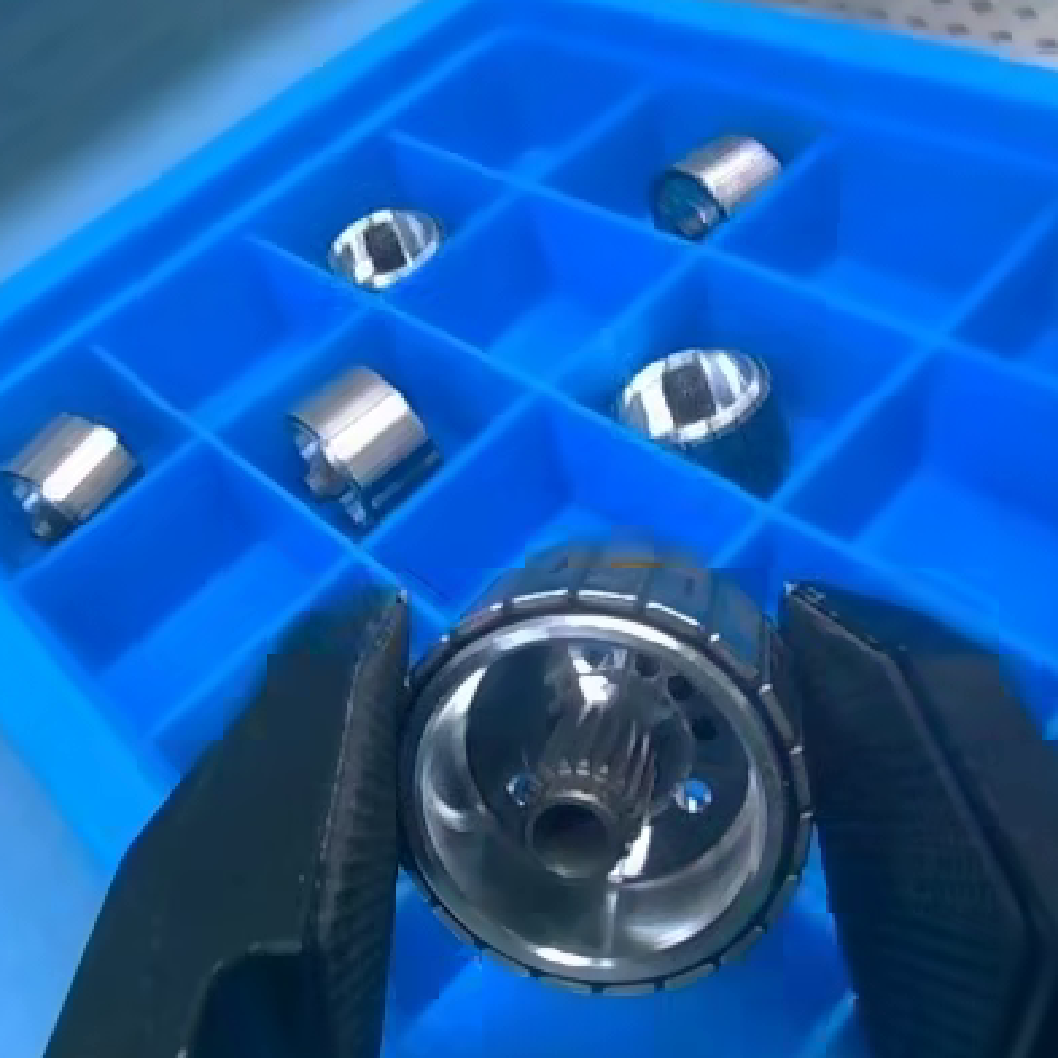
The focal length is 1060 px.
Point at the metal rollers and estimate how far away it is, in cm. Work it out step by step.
Location: (601, 765)
Edge pixels: (596, 545), (613, 991)
Size in the image = sqrt((613 - 596)^2 + (991 - 545)^2) = 446 px
Physical size ≈ 4.2 cm
Depth = focal length * physical size / size in the image = 1060 * 4.2 / 446 = 10.0 cm
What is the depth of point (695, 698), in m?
0.095
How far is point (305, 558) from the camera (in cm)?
22.6
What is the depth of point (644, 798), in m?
0.094
